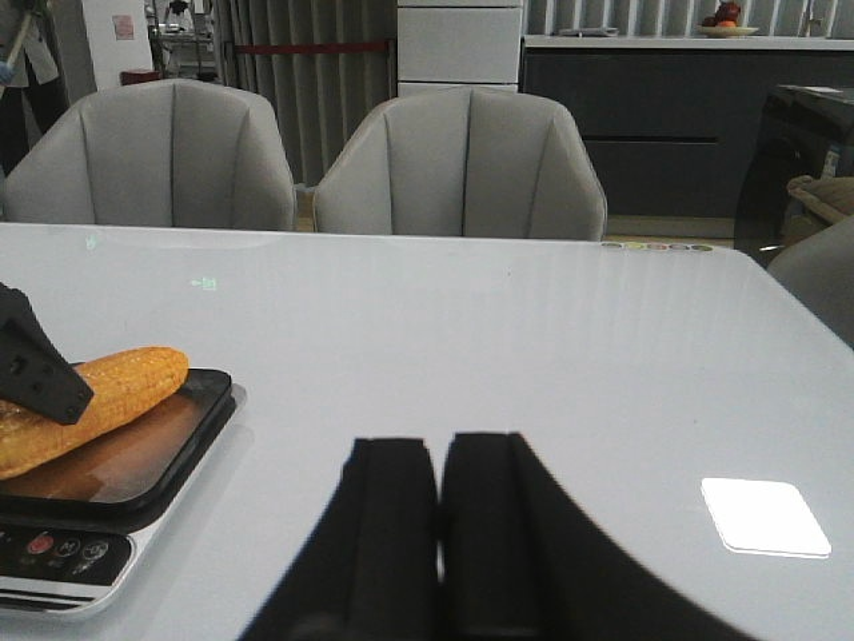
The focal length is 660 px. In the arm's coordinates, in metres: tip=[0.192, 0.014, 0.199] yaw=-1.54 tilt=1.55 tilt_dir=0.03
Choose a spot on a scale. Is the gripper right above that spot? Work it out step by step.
Scale: at (135, 473)
Where the gripper would land: (440, 485)
Offset right in the picture ≈ -0.167 m
Offset up in the picture ≈ 0.202 m
Picture right, in the arm's axes = (cos(yaw), sin(yaw)) = (cos(-1.54), sin(-1.54)) = (0.031, -1.000)
Picture up, in the arm's axes = (-sin(yaw), cos(yaw)) = (1.000, 0.031)
Move = offset right · picture right + offset up · picture up = -0.167 · (0.031, -1.000) + 0.202 · (1.000, 0.031) = (0.197, 0.173) m
New position = tip + move = (0.192, 0.014) + (0.197, 0.173) = (0.389, 0.187) m
Length of the move = √(0.197² + 0.173²) = 0.262 m
Lined up (within 0.02 m)? 0.262 ≥ 0.02, so no
